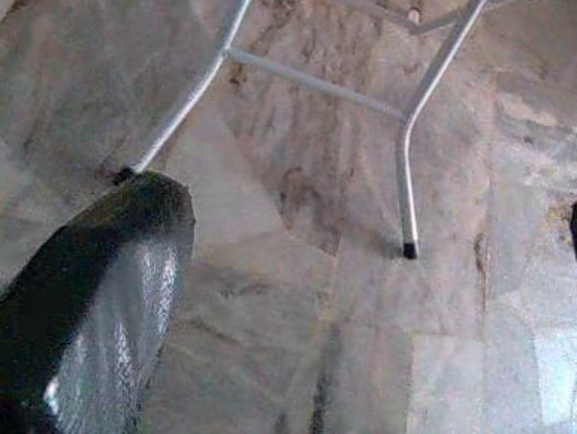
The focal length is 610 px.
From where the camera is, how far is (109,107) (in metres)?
0.911

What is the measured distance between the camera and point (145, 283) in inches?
3.23

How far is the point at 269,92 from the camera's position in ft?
3.437

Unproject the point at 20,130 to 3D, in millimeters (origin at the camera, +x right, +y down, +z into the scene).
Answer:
(-367, -120, 848)

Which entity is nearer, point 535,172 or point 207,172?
point 207,172

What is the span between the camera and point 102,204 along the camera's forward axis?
88mm

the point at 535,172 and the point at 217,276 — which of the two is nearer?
the point at 217,276

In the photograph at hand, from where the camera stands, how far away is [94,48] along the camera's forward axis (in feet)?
3.076

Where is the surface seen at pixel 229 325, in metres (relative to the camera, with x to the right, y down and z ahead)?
(-0.082, 0.152, 0.879)

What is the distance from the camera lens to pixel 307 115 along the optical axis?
3.481ft

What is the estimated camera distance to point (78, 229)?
0.256 feet

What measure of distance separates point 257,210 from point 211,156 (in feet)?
0.365

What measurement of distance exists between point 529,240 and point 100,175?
32.23 inches

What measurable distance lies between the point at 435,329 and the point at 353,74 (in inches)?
19.71

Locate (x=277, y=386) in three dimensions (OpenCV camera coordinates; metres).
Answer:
(-0.014, 0.237, 0.878)

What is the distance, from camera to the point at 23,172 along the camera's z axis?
0.830m

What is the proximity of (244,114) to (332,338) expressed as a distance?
390 millimetres

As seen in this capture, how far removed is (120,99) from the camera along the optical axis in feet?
3.031

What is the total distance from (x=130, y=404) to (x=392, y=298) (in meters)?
0.947

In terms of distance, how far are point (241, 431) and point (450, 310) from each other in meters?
0.415
